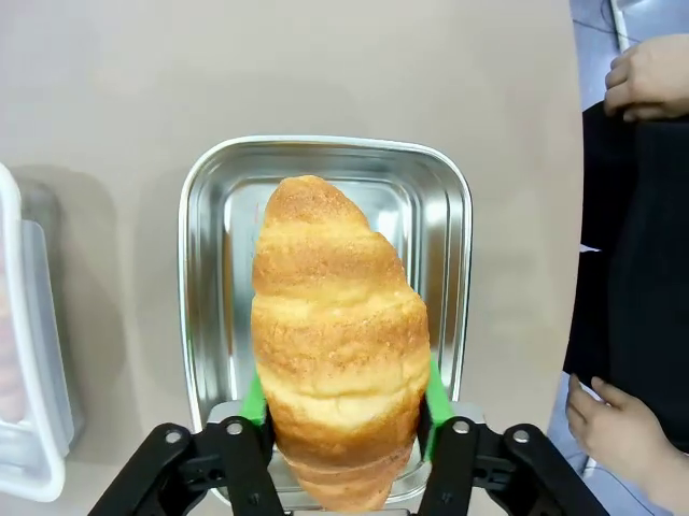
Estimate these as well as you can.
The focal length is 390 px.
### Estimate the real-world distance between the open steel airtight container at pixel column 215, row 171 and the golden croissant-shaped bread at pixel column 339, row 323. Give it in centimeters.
10.0

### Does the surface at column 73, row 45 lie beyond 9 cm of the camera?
Yes

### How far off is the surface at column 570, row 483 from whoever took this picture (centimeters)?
7.4

